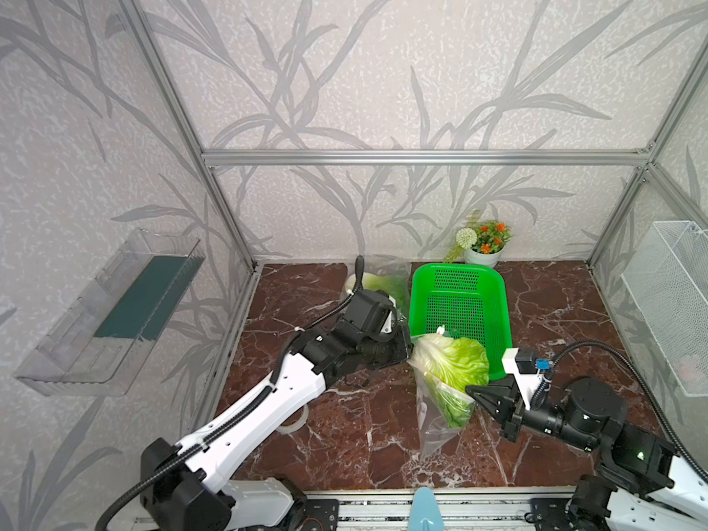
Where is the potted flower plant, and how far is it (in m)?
(482, 245), 1.101 m
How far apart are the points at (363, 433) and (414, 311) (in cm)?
33.6
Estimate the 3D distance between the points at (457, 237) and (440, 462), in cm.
63.0
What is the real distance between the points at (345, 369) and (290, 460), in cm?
43.7
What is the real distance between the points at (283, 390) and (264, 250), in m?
0.873
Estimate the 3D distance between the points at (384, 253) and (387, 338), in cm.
63.5
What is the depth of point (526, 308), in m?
1.113
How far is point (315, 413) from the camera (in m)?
0.899
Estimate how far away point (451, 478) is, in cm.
80.3
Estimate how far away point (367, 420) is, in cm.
88.8
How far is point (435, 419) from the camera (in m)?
0.653
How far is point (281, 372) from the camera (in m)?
0.486
